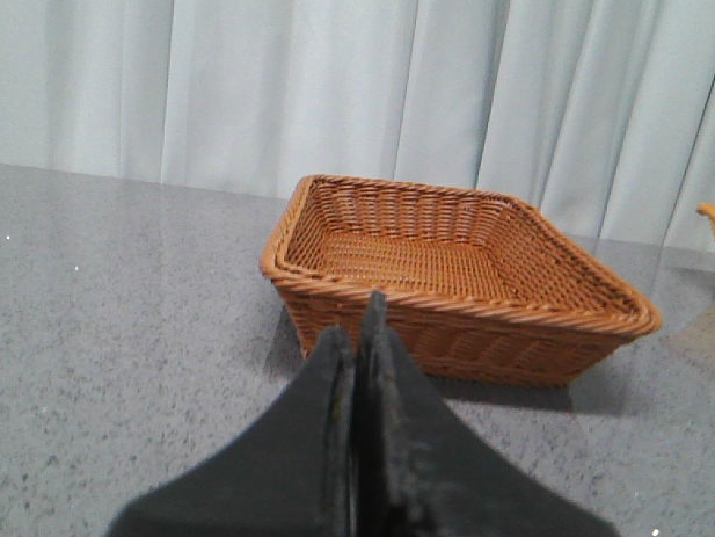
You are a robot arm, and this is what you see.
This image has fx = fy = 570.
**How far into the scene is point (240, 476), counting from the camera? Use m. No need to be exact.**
0.07 m

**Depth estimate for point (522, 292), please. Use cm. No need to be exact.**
49 cm

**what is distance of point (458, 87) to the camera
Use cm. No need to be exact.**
74 cm

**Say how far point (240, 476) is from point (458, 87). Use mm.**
738 mm

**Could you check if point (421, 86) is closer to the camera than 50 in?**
yes

